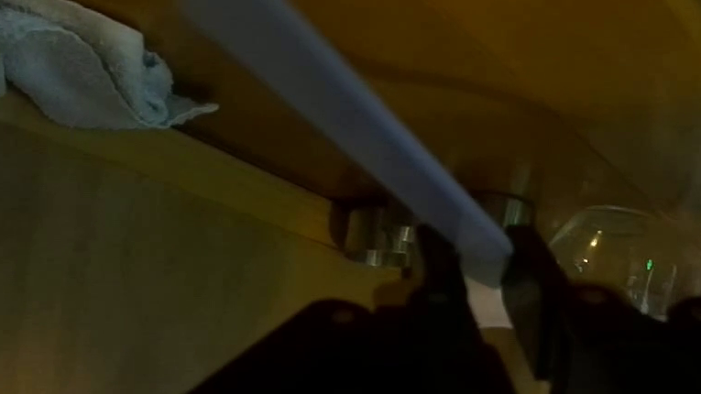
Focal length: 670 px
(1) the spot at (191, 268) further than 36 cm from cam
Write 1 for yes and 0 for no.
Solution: 1
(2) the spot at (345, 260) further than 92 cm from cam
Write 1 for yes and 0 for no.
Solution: 0
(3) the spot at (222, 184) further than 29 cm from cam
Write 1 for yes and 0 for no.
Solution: 1
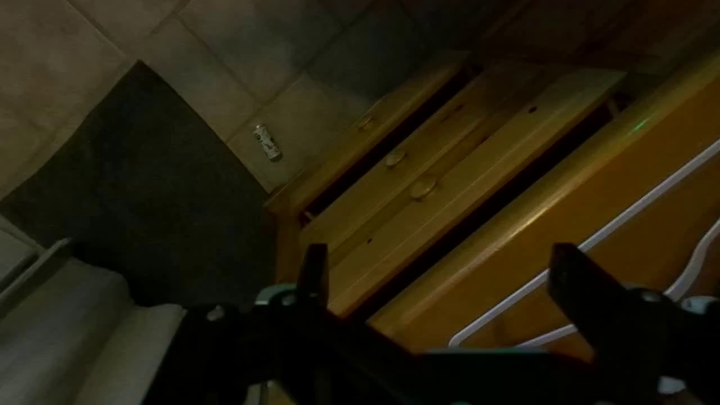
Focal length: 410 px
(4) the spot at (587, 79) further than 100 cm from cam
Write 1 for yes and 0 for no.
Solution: 0
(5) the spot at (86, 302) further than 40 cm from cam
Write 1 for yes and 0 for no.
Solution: 1
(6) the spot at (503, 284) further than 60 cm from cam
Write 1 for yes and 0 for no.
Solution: 0
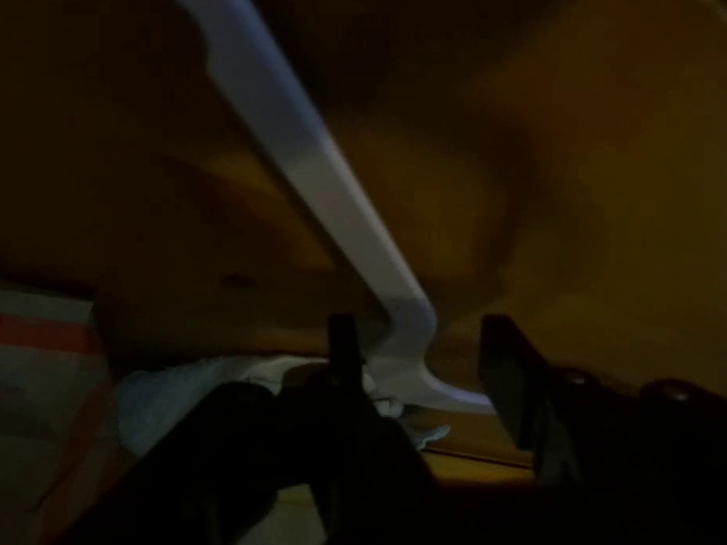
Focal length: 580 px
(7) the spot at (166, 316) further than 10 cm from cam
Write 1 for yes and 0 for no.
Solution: 1
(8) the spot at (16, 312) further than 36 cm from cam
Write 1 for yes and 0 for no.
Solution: 0
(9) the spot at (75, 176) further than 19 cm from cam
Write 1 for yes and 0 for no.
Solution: 0
